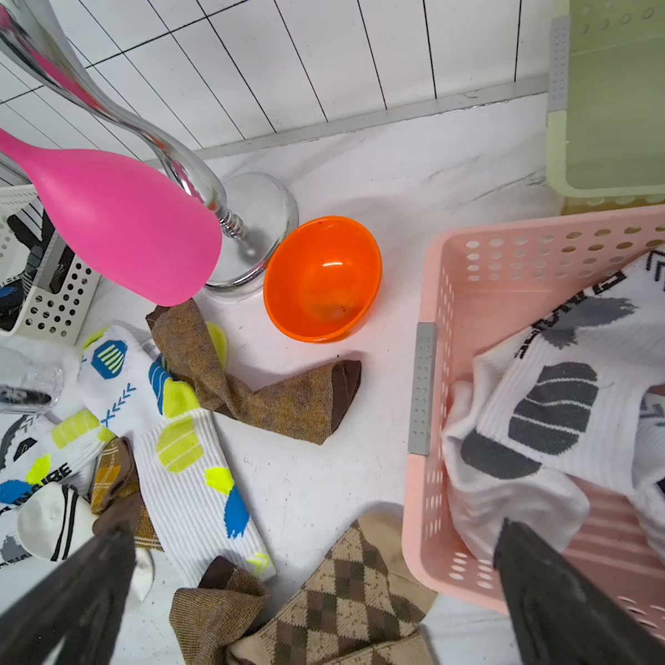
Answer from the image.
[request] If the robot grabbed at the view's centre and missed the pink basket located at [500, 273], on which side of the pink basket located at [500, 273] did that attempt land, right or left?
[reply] Left
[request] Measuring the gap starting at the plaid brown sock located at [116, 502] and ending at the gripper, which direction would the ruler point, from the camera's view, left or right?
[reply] Right
